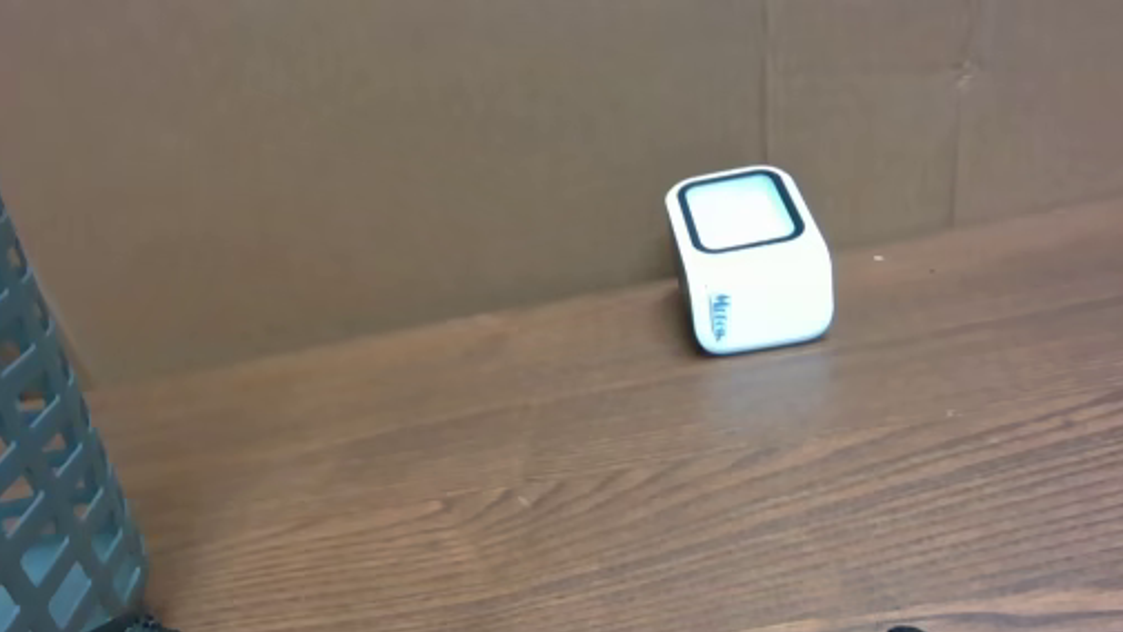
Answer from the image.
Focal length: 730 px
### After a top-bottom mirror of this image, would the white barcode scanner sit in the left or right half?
right

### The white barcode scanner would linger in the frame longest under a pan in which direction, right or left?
right

